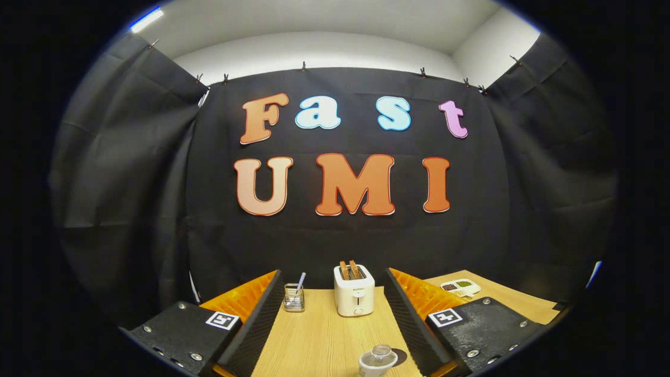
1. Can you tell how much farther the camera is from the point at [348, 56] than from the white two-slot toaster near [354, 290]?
0.590 metres.
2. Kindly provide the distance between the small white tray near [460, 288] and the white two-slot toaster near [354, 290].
0.470 metres.
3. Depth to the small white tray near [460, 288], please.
0.571 metres.
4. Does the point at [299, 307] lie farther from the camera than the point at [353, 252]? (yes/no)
No.
